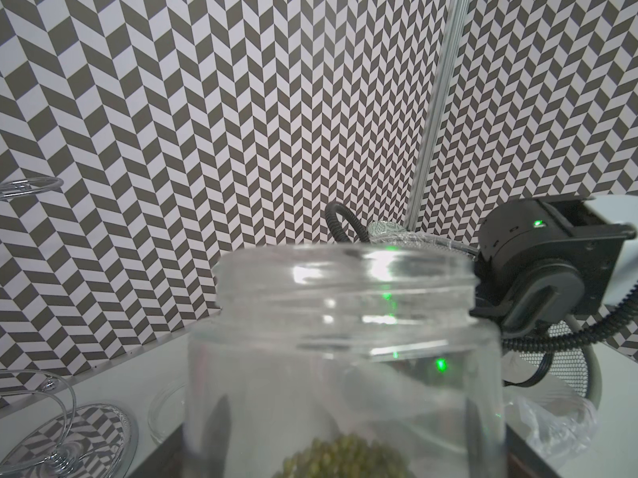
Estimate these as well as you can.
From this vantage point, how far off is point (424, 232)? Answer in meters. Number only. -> 0.85
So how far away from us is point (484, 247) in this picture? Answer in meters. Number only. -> 0.19
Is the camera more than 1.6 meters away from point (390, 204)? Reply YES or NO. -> NO
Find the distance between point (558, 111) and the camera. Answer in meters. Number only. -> 0.55
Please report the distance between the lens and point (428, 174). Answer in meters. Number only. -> 0.81
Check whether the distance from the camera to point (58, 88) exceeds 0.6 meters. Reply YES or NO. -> NO
